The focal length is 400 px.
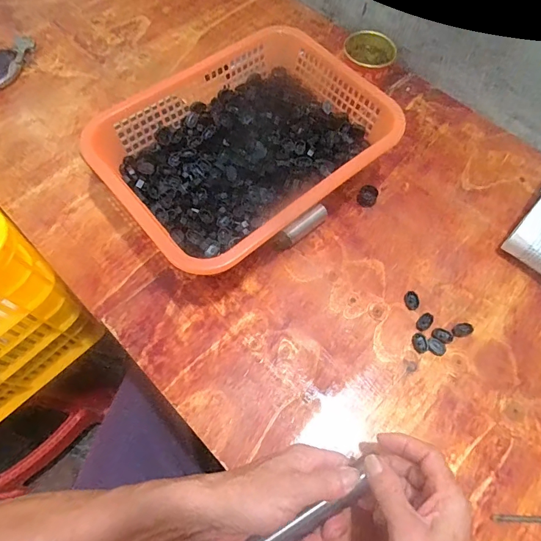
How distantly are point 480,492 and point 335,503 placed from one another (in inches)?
6.33

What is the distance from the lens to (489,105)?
58.6 centimetres

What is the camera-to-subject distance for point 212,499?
30.5cm

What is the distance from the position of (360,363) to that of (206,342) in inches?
6.90

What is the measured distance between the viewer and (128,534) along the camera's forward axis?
0.304 meters

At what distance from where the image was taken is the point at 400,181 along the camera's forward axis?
555 mm

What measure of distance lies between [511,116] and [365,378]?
443 millimetres

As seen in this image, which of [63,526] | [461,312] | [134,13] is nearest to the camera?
[63,526]

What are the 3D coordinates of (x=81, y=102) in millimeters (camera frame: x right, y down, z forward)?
(-281, -250, 590)

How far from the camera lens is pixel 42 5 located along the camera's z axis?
0.686 metres

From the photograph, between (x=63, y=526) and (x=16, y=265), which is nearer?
(x=63, y=526)

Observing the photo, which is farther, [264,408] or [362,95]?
[362,95]

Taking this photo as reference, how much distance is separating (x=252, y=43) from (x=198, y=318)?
0.377m

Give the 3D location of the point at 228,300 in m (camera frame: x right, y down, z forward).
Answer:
(-0.051, 0.035, 0.473)

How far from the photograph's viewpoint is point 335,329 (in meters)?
0.459

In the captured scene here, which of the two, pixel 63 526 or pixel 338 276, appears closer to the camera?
pixel 63 526

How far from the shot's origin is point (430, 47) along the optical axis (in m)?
0.595

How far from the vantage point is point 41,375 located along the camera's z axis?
631mm

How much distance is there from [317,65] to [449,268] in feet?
1.063

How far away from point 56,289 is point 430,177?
53.2 cm

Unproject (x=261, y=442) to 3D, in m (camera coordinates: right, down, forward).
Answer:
(-0.009, 0.176, 0.405)

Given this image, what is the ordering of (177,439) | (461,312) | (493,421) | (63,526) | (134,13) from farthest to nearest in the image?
(134,13) > (177,439) > (461,312) > (493,421) > (63,526)

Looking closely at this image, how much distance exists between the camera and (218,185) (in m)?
0.506
